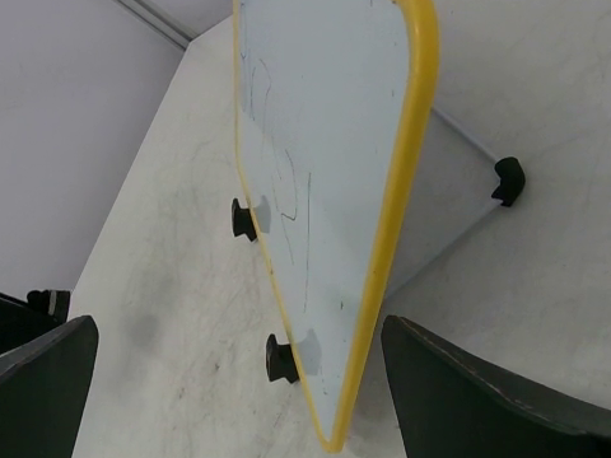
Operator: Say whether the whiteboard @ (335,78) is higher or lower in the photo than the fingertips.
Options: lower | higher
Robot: higher
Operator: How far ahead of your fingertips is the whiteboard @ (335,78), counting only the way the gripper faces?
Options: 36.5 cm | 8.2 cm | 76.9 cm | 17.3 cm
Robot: 8.2 cm
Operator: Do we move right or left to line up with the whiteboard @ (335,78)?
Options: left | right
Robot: right
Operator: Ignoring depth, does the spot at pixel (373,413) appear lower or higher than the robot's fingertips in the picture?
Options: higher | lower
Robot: lower
